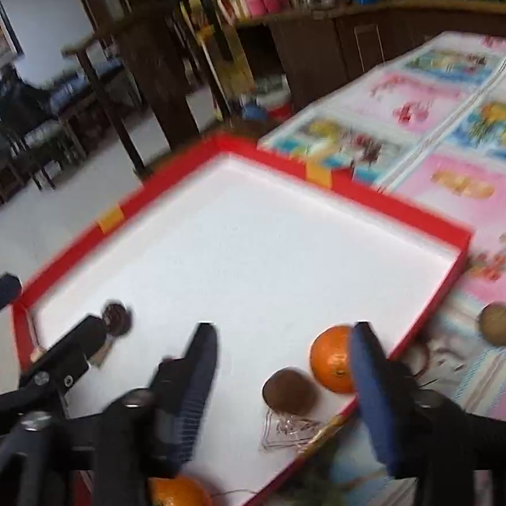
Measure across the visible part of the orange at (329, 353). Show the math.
Physical span ≈ 3.0 cm
Opposite edges: (328, 327), (332, 392)
Span in pixels = √((332 - 328)² + (392 - 327)²) = 65 px
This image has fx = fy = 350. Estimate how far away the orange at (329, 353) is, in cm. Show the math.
Distance from the camera = focal length × physical span / span in pixels = 350 × 3.0 / 65 = 16.2 cm
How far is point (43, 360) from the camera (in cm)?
11.3
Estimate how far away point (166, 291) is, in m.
0.24
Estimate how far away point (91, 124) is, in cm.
330.2
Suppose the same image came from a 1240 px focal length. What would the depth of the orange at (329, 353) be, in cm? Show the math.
Distance from the camera = focal length × physical span / span in pixels = 1240 × 3.0 / 65 = 57.2 cm
